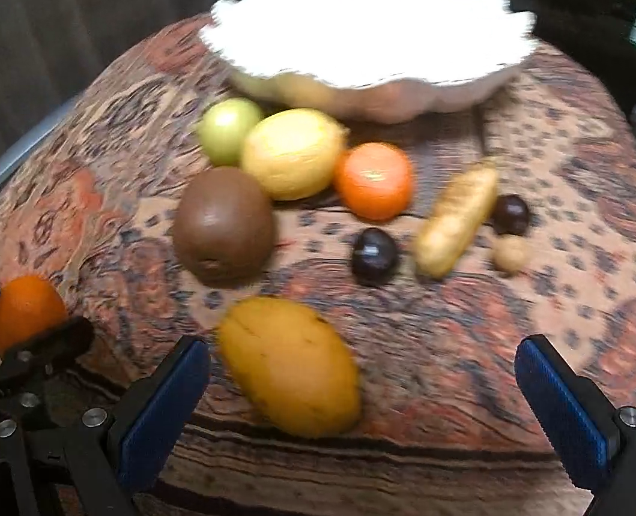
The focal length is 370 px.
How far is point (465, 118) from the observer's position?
0.262m

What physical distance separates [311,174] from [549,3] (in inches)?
16.86

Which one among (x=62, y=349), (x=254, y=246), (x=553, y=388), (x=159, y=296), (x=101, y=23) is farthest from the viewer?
(x=101, y=23)

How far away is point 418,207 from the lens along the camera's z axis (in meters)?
0.221

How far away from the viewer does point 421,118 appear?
26.5 cm

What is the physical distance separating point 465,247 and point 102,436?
0.184 metres

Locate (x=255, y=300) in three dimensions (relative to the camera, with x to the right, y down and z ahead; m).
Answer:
(-0.029, 0.020, 0.171)

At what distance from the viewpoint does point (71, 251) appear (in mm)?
224

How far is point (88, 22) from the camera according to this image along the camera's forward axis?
377mm

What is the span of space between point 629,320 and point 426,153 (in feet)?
0.587

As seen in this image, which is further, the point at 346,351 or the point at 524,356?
the point at 346,351

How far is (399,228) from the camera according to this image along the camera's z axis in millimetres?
214

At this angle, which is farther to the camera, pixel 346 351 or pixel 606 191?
pixel 606 191

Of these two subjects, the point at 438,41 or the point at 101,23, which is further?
the point at 101,23

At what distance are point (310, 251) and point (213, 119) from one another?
4.35 inches

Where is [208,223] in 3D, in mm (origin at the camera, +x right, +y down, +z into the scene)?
(-53, -16, 174)

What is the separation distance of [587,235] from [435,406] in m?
0.151

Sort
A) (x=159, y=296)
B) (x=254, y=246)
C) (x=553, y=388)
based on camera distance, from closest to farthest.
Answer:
(x=553, y=388) → (x=254, y=246) → (x=159, y=296)

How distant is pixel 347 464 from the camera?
148 millimetres

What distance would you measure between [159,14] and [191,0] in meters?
0.061

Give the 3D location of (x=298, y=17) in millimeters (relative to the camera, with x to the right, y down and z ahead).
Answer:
(-27, -252, 333)

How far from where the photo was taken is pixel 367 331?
183 mm

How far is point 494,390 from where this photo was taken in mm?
158
